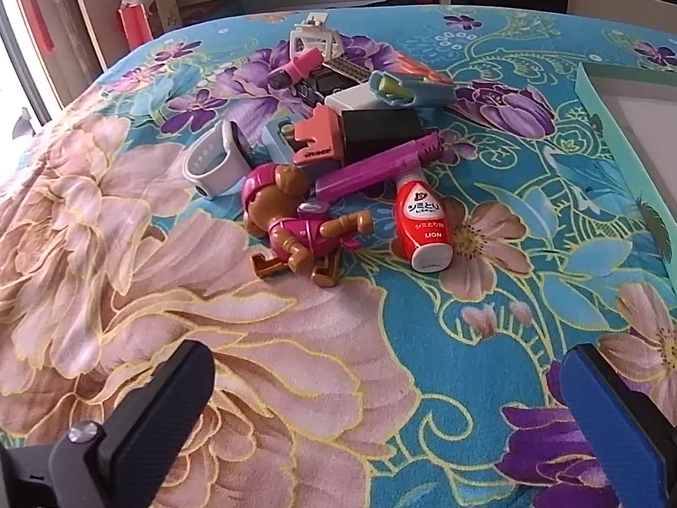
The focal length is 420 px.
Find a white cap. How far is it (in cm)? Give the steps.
Pixel: (430, 258)
Endpoints: (411, 257), (453, 257)
Size in pixels = 453 - 411 = 42 px
Actual size ≈ 2.2 cm
Distance from the camera = focal length * actual size / size in pixels = 420 * 2.2 / 42 = 22.0 cm
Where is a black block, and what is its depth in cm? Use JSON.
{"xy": [379, 134], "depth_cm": 25.8}
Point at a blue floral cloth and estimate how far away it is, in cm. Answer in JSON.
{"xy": [444, 355], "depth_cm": 18.0}
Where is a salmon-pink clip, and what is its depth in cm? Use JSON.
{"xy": [319, 142], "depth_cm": 27.0}
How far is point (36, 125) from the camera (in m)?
1.252
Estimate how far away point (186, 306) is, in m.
0.207
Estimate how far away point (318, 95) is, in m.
0.330
